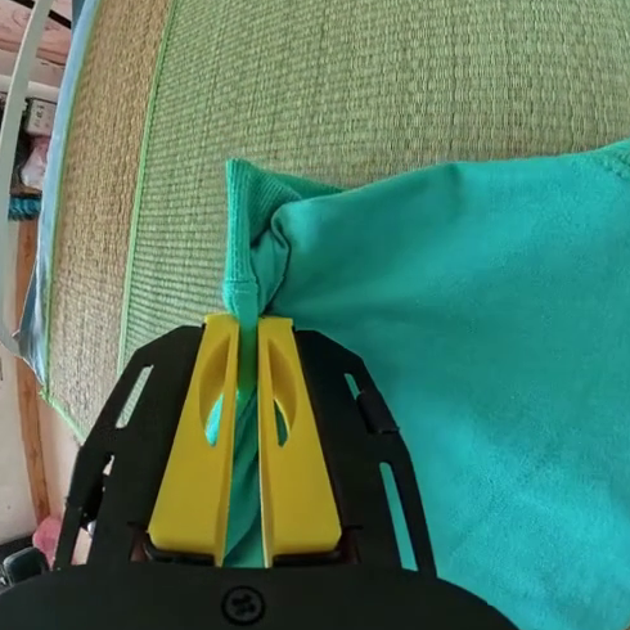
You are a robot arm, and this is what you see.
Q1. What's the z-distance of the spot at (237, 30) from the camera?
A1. about 0.25 m

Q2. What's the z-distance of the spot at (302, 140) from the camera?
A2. about 0.22 m

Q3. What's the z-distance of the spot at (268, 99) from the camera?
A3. about 0.23 m

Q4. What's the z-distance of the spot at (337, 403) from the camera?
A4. about 0.09 m

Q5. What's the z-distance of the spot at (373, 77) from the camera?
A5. about 0.19 m

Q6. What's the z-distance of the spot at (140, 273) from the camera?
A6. about 0.32 m

